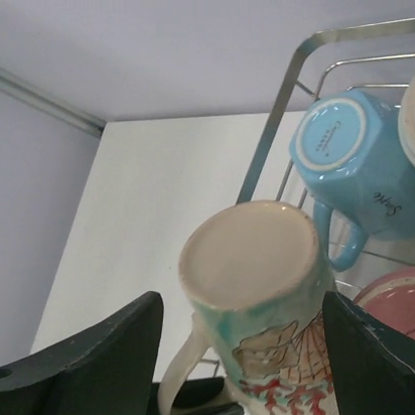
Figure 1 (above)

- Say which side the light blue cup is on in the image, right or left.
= right
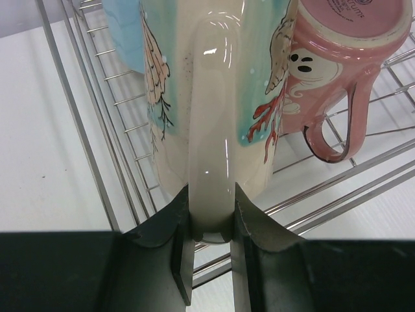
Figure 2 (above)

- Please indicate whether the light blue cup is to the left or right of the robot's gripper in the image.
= left
